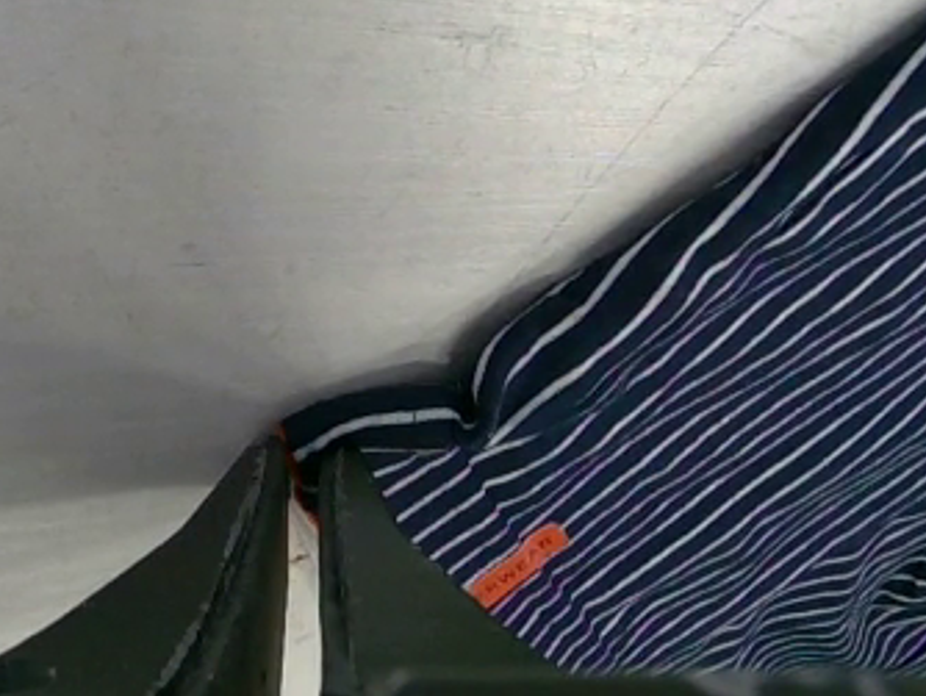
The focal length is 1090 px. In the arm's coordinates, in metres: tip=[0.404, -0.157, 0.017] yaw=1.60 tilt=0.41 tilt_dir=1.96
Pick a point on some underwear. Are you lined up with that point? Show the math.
Underwear: at (852, 328)
Going straight down, the gripper lands at: (308, 459)
Gap right in the image ≈ 0.095 m
Gap up in the image ≈ -0.007 m, after correcting for the viewing angle (in raw pixels, the point is above the landing spot)
Image right, in the arm's axes = (cos(yaw), sin(yaw)) = (cos(1.60), sin(1.60)) = (-0.029, 1.000)
Image up, in the arm's axes = (-sin(yaw), cos(yaw)) = (-1.000, -0.029)
Move = gap right * image right + gap up * image up = 0.095 * (-0.029, 1.000) + (-0.007) * (-1.000, -0.029) = (0.004, 0.095) m
Goal = tip + move = (0.404, -0.157) + (0.004, 0.095) = (0.408, -0.062) m
Length of the move = sqrt(0.004^2 + 0.095^2) = 0.095 m
Lined up (within 0.02 m)? 0.095 >= 0.02, so no
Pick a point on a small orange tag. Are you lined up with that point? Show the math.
Small orange tag: at (519, 564)
Going straight down, the gripper lands at: (308, 459)
Gap right in the image ≈ 0.037 m
Gap up in the image ≈ -0.040 m
Image right, in the arm's axes = (cos(yaw), sin(yaw)) = (cos(1.60), sin(1.60)) = (-0.029, 1.000)
Image up, in the arm's axes = (-sin(yaw), cos(yaw)) = (-1.000, -0.029)
Move = gap right * image right + gap up * image up = 0.037 * (-0.029, 1.000) + (-0.040) * (-1.000, -0.029) = (0.039, 0.038) m
Goal = tip + move = (0.404, -0.157) + (0.039, 0.038) = (0.443, -0.119) m
Length of the move = sqrt(0.039^2 + 0.038^2) = 0.054 m
Lined up (within 0.02 m)? 0.054 >= 0.02, so no
